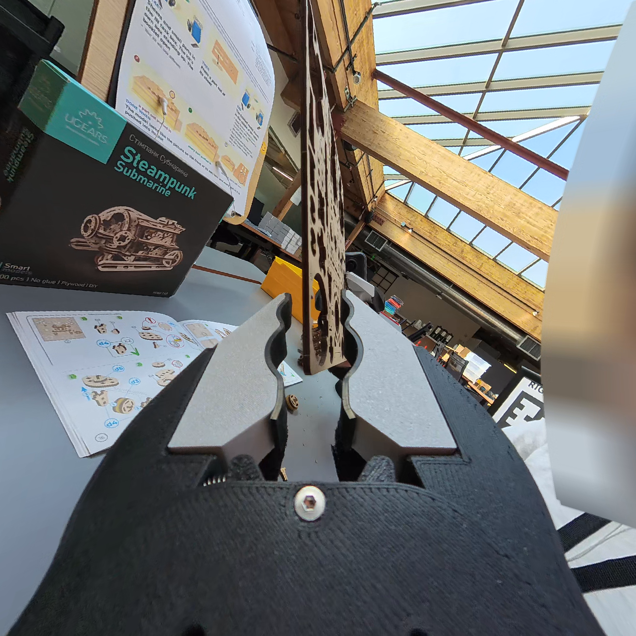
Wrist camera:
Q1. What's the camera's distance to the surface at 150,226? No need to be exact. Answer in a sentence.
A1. Relative to the camera, the surface at 150,226 sits at a depth of 0.3 metres.

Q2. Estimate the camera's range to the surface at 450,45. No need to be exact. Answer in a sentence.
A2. Measured from the camera, the surface at 450,45 is 4.2 metres away.

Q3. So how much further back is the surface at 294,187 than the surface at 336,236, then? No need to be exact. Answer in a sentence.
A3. The depth of the surface at 294,187 exceeds that of the surface at 336,236 by 4.6 metres.

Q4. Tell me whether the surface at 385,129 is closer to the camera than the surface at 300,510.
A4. No.

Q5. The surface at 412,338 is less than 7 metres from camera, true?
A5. Yes.

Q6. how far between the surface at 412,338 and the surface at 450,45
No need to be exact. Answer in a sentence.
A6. Taking depth into account, the surface at 412,338 and the surface at 450,45 are 4.7 metres apart.

